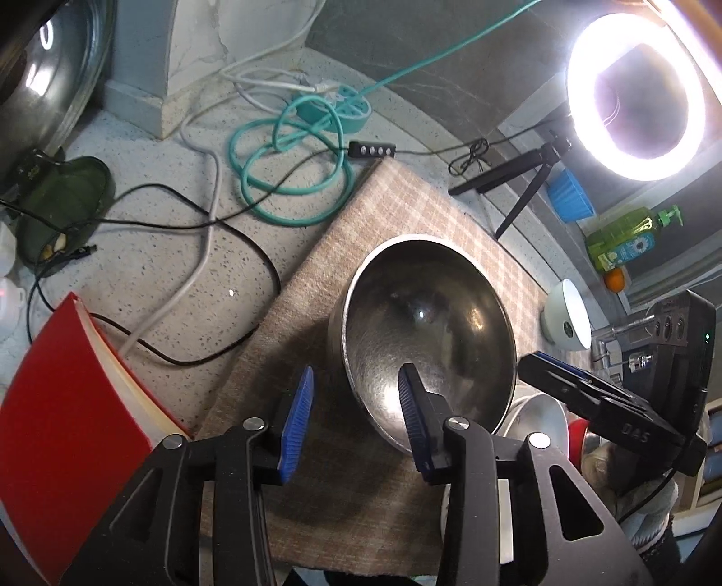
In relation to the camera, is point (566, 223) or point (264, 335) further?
point (566, 223)

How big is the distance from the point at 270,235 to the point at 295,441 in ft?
0.661

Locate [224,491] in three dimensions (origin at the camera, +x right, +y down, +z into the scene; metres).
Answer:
(-0.031, 0.046, 0.049)

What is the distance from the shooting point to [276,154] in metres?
0.275

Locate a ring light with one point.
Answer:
[636, 90]

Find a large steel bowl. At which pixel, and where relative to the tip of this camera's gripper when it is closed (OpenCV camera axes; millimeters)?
[429,334], offset (54, -9, 67)

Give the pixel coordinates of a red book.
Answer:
(59, 406)

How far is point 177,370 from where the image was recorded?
0.170 metres

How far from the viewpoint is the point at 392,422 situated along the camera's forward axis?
0.508 ft

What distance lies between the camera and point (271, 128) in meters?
0.285

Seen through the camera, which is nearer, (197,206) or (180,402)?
(180,402)

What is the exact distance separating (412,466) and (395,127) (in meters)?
0.480

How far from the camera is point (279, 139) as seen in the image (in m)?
0.257

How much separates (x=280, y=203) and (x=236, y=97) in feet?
0.671

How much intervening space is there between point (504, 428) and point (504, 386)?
38mm

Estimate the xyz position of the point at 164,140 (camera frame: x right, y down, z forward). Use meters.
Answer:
(-0.216, -0.179, 0.217)

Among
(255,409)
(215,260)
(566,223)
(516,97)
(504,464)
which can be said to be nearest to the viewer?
(504,464)

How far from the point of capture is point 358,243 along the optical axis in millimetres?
240

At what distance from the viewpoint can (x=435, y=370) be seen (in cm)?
19.3

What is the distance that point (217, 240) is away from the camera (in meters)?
0.216
